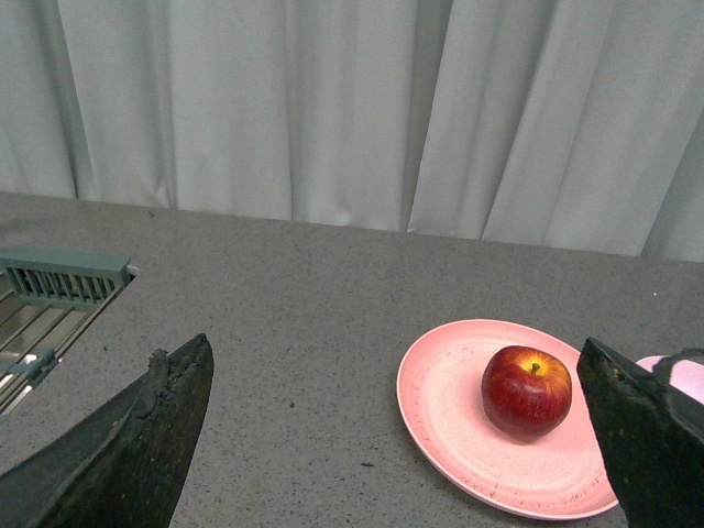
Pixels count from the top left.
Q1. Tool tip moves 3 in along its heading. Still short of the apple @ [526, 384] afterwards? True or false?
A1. True.

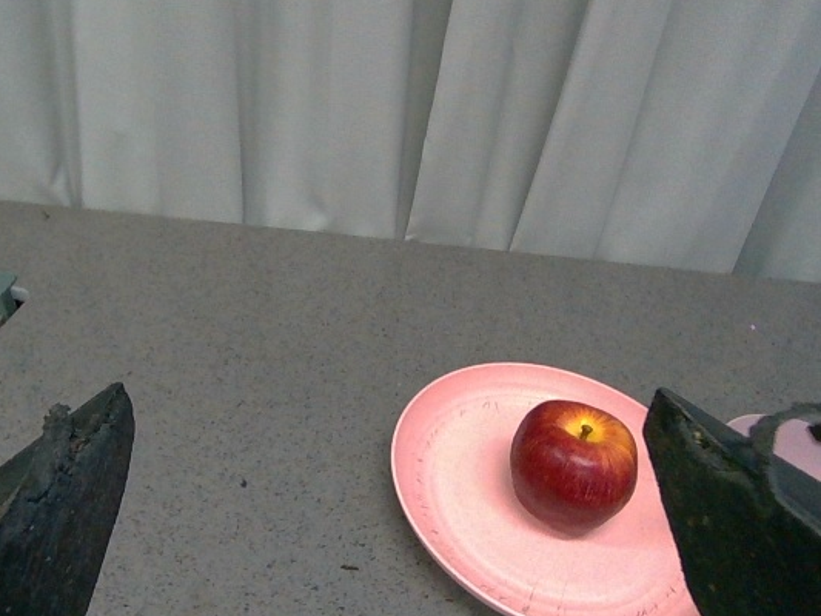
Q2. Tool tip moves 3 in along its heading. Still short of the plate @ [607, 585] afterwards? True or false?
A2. True.

